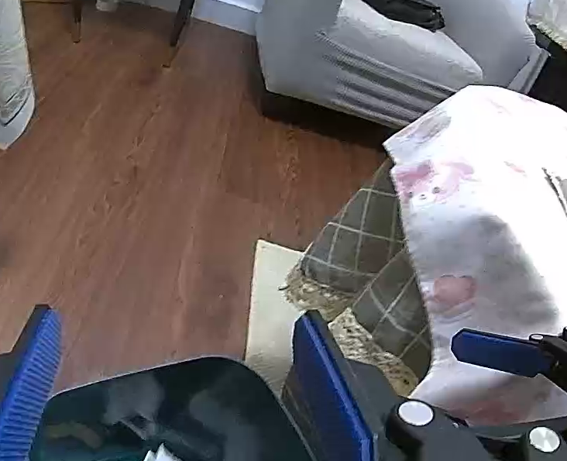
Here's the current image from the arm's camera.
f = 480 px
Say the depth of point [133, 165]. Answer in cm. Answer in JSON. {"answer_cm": 97.7}
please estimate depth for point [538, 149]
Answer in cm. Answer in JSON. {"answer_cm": 41.7}
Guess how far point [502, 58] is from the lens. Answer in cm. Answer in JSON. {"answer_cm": 117.8}
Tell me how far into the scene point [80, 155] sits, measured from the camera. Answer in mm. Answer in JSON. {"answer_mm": 936}
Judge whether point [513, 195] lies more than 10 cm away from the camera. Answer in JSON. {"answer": true}
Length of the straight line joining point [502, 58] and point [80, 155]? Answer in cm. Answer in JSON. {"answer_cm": 113.3}
